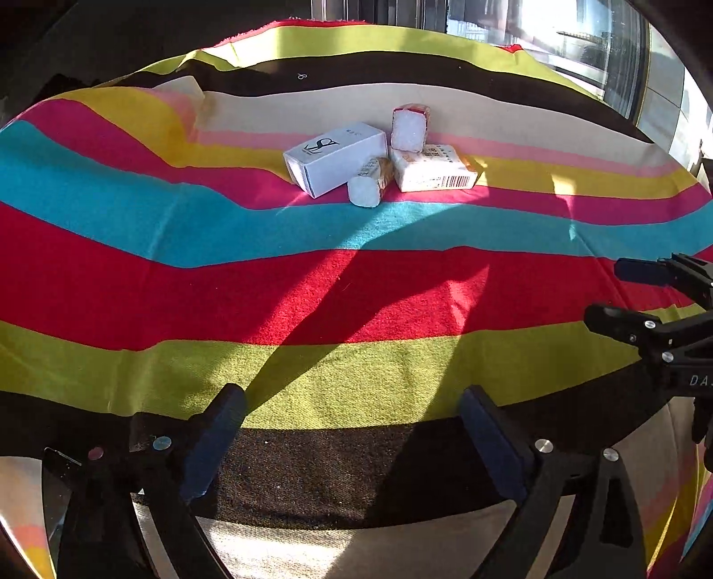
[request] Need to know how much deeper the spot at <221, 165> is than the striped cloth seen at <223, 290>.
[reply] 4.9cm
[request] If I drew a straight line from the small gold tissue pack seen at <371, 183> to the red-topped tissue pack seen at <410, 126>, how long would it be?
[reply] 7.7cm
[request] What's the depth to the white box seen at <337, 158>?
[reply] 22.1cm
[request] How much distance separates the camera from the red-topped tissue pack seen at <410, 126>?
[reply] 21.2cm
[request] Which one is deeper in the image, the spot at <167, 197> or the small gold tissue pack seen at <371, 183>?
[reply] the small gold tissue pack seen at <371, 183>
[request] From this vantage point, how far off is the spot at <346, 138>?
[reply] 22.4cm
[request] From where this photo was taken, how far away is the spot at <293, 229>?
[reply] 20.5cm
